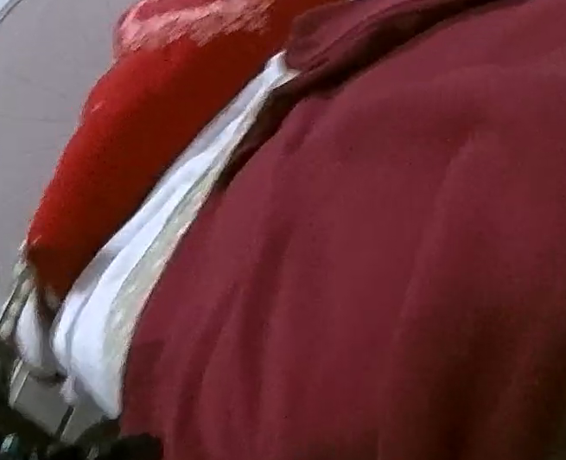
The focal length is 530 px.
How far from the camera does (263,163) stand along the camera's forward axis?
1.274ft

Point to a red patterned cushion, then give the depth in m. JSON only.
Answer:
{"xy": [212, 66], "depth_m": 0.695}

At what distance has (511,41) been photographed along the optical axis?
0.224 metres

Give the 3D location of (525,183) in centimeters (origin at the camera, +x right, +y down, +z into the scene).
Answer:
(6.0, -1.3, 12.5)

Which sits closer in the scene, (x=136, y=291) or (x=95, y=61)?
(x=136, y=291)

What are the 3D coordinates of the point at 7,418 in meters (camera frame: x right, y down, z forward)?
(-0.198, 0.113, 0.319)

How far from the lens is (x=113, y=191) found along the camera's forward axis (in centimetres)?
68.9

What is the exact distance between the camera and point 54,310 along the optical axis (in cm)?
75.1

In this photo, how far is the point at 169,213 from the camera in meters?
0.566

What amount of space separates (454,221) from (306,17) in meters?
0.408

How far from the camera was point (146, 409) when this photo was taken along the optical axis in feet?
0.984

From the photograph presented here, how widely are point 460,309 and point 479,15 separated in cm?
23.8

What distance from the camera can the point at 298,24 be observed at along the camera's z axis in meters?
0.482

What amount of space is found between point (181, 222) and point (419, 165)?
1.055ft

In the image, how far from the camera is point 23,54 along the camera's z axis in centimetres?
145.9

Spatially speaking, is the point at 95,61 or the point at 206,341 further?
the point at 95,61
